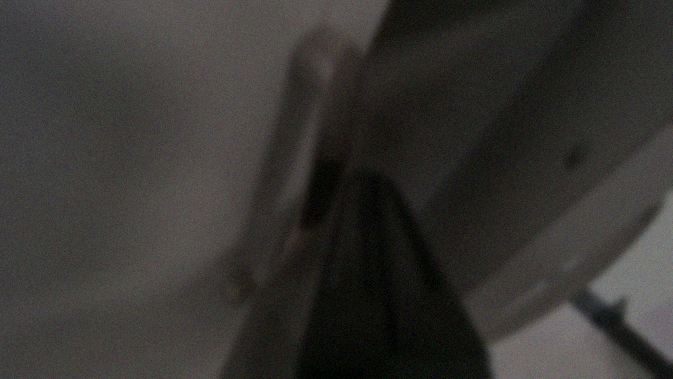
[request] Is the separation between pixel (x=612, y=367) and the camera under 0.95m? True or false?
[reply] False.
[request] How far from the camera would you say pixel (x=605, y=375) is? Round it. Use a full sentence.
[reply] From the lens, pixel (x=605, y=375) is about 1.2m away.
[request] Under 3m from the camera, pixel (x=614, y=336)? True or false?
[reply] True.
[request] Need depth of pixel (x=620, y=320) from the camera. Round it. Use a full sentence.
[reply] The camera depth at pixel (x=620, y=320) is 1.3m.
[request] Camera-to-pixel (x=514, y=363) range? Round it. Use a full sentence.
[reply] From where the picture was taken, pixel (x=514, y=363) is about 1.1m away.
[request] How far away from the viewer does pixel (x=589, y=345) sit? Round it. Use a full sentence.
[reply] The distance from the camera to pixel (x=589, y=345) comes out to 1.2m.
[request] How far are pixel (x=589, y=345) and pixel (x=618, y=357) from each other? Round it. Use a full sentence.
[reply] The distance from pixel (x=589, y=345) to pixel (x=618, y=357) is 0.1m.
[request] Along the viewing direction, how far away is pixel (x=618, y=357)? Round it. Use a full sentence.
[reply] From the lens, pixel (x=618, y=357) is about 1.2m away.
